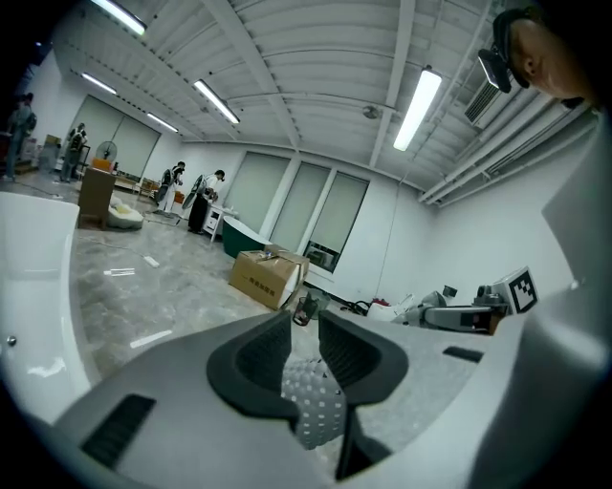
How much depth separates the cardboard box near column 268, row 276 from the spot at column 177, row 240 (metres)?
0.55
